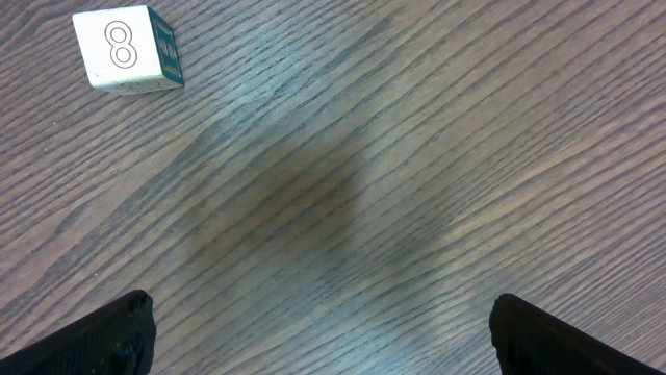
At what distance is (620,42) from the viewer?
197 mm

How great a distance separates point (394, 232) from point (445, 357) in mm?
90

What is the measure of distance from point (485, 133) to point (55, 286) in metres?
0.254

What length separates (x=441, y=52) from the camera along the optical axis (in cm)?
18.7

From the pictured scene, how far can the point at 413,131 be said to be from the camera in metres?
0.191

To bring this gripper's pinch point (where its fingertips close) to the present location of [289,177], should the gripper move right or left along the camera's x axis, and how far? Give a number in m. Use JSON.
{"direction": "left", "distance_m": 0.022}

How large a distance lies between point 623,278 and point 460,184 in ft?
0.436

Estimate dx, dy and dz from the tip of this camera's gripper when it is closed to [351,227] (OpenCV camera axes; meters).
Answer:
(0.012, -0.011, 0.099)

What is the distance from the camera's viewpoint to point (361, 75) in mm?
184

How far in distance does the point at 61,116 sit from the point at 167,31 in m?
0.071

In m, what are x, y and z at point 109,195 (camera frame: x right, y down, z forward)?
(-0.117, 0.005, 0.177)

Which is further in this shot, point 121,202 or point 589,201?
point 589,201

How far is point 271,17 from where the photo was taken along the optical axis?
17.5 centimetres

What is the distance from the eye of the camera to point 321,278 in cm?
19.6

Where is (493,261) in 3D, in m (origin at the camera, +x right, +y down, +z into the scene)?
(0.101, 0.047, 0.207)

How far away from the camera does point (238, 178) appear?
0.603ft

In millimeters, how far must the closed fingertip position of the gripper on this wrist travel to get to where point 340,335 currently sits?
121

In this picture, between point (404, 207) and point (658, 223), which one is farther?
point (658, 223)

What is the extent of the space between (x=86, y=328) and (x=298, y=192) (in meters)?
0.126

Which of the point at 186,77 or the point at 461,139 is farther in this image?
the point at 461,139

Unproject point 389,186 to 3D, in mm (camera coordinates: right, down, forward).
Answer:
(34, 0, 194)

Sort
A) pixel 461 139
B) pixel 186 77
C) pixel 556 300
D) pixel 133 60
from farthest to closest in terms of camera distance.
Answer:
1. pixel 556 300
2. pixel 461 139
3. pixel 186 77
4. pixel 133 60

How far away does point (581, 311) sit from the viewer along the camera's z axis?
0.219 m

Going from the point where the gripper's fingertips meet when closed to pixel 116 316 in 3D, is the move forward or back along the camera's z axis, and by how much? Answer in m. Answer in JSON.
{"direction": "back", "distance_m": 0.017}

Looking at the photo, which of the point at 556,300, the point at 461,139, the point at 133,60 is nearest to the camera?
the point at 133,60

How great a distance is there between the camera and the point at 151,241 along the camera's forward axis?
18.3 cm

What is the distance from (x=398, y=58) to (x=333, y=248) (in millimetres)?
112
